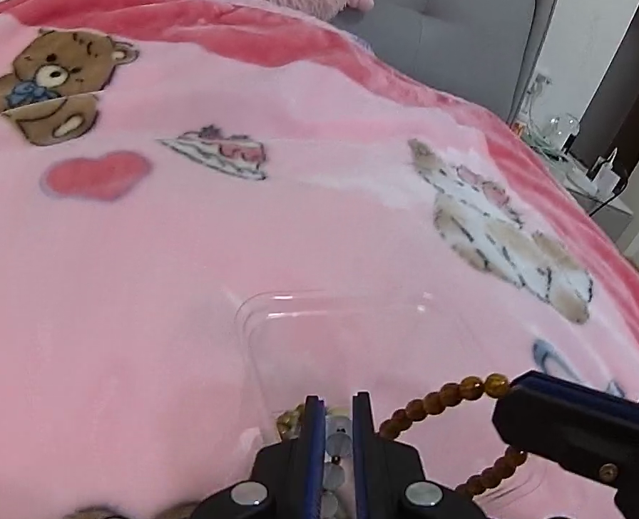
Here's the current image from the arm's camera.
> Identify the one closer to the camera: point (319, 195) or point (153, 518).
point (153, 518)
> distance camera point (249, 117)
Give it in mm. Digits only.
431
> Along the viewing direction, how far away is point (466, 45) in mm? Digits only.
843
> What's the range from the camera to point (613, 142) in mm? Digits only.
3376
